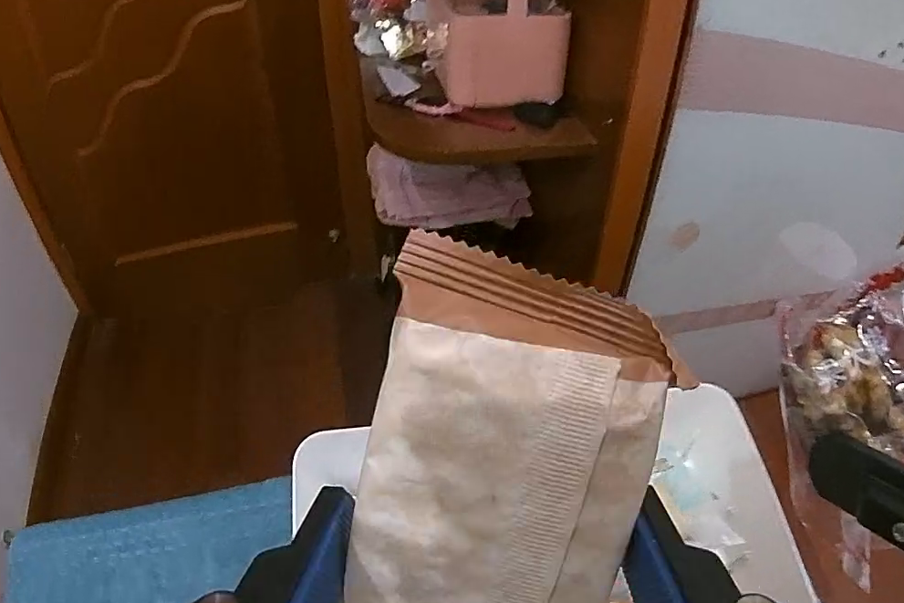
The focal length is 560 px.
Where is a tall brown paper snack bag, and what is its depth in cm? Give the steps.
Position in the image: (492, 525)
Endpoints: (356, 497), (625, 551)
Size in the image = sqrt((625 - 356)^2 + (551 - 497)^2) = 274 px
Real size: about 5.1 cm
Distance from the camera = focal length * real size / size in the image = 560 * 5.1 / 274 = 10.4 cm
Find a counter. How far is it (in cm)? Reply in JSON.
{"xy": [136, 561], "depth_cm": 36.4}
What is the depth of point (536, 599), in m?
0.098
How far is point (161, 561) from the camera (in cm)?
36.8
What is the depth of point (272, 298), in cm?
146.0
